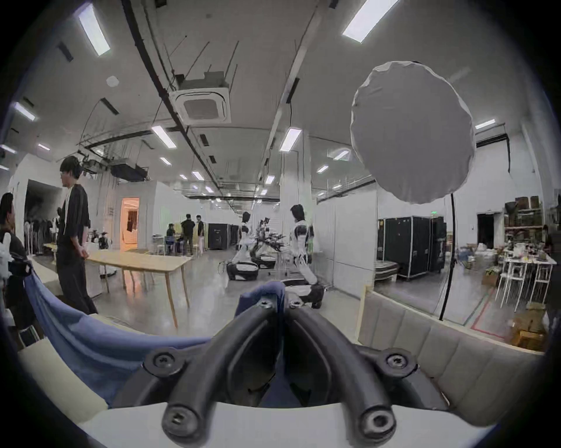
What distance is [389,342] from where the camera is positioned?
55.7 cm

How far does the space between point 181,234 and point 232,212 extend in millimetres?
2869

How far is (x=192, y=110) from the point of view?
7.328 feet

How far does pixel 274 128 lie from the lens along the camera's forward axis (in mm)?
4382

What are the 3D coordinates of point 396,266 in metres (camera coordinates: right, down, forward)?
(2.631, 0.947, 3.083)

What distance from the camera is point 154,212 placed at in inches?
214.77

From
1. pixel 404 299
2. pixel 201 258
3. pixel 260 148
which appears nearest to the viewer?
pixel 404 299

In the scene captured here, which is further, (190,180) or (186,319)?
(190,180)

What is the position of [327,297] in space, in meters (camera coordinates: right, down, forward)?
(0.805, 1.259, 2.609)

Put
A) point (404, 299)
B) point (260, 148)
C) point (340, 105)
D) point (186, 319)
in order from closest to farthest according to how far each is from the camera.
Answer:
1. point (186, 319)
2. point (404, 299)
3. point (340, 105)
4. point (260, 148)

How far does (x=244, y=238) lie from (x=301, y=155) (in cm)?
412.8

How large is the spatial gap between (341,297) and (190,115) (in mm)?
4287

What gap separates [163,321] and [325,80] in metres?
5.89

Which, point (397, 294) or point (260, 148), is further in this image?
point (260, 148)

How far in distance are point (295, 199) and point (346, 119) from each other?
3.54 meters

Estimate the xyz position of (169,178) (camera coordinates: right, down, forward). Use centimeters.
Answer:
(-583.5, -242.8, 727.8)

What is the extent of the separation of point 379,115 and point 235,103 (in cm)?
515.1

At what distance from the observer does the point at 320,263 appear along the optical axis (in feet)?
11.53

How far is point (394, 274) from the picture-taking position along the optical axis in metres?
3.07

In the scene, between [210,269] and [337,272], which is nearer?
[337,272]

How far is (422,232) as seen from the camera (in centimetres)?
291.8

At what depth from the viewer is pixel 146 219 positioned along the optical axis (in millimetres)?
5345

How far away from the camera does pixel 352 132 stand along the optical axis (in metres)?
0.97
